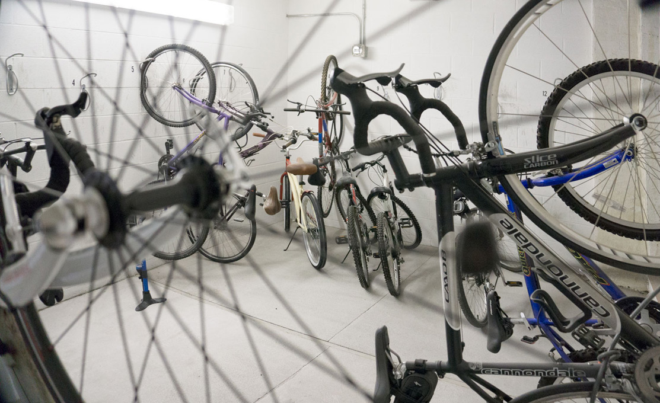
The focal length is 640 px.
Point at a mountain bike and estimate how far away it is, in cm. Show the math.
Pixel: (235, 122)
Edges: (185, 45), (227, 261)
Apparent size = sqrt((227 - 185)^2 + (261 - 45)^2) = 220 px
Real size ≈ 165.0 cm
Distance from the camera = focal length * real size / apparent size = 640 * 165.0 / 220 = 480.0 cm
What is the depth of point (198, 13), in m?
3.164
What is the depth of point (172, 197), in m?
1.869
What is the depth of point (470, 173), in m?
3.910
